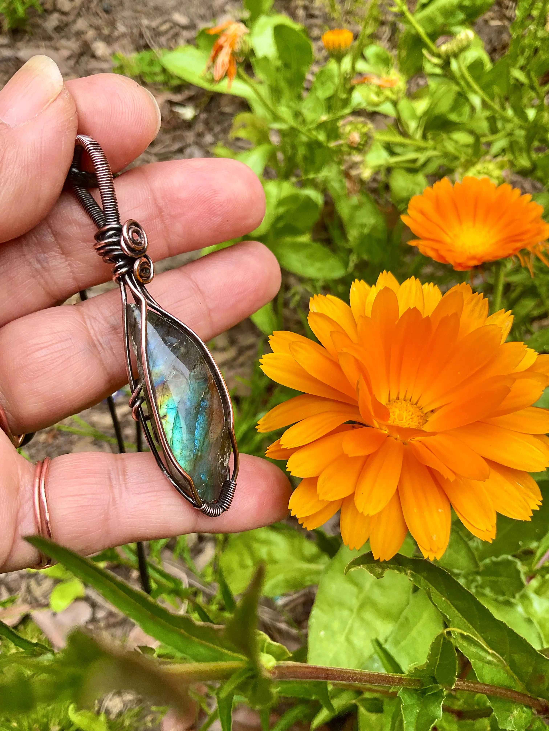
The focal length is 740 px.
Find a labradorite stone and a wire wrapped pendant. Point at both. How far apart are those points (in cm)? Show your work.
Labradorite stone: pixel (186, 403), depth ≈ 13.7 cm
Wire wrapped pendant: pixel (161, 357), depth ≈ 13.5 cm
Difference across the image ≈ 1.0 cm
Depth difference = 13.7 - 13.5 = 0.2 cm
Distance = sqrt(difference across the image^2 + depth difference^2) = sqrt(1.0^2 + 0.2^2) = 1.0 cm
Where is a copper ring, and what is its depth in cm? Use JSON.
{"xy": [42, 508], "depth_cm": 13.1}
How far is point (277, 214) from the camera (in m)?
0.191
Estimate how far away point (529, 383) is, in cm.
11.9
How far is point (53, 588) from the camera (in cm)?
17.5
